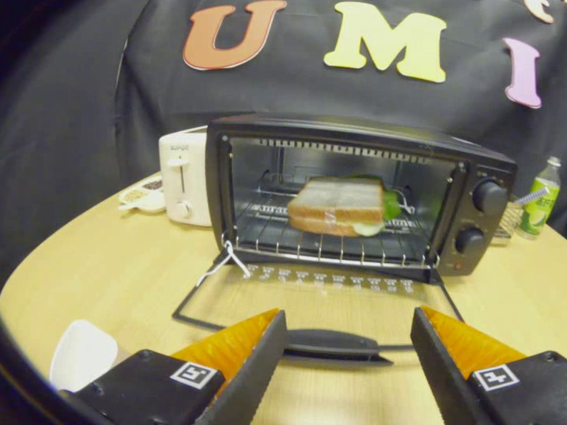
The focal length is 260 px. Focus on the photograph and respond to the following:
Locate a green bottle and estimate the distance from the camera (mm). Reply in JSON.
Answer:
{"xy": [542, 204], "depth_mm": 317}

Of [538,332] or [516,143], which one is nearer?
[538,332]

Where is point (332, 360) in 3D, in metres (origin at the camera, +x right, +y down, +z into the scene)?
(0.031, 0.138, 0.176)

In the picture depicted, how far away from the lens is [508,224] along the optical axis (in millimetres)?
340

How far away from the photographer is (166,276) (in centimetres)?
30.1

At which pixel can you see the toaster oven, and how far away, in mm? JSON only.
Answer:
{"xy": [356, 193], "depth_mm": 291}

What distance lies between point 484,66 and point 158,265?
982mm

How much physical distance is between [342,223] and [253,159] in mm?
162

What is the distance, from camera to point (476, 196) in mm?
209

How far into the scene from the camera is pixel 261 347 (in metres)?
0.103

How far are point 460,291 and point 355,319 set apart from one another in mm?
148

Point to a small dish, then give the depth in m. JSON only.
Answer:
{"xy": [141, 195], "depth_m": 0.491}

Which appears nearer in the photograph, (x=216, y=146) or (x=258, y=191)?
(x=216, y=146)

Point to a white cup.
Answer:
(81,354)

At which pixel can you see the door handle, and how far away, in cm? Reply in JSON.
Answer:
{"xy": [331, 343], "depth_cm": 17.1}

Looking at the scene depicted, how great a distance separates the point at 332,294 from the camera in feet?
0.882

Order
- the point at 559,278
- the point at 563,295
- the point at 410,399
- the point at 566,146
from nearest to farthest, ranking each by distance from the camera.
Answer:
the point at 410,399 → the point at 563,295 → the point at 559,278 → the point at 566,146

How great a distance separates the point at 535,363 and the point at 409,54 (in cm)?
80.8

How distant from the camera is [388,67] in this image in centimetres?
56.3

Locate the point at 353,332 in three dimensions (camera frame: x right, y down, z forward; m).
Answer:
(0.059, 0.131, 0.213)

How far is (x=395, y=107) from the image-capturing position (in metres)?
0.594

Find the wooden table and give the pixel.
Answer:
[101, 273]

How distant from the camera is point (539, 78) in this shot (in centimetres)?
42.3
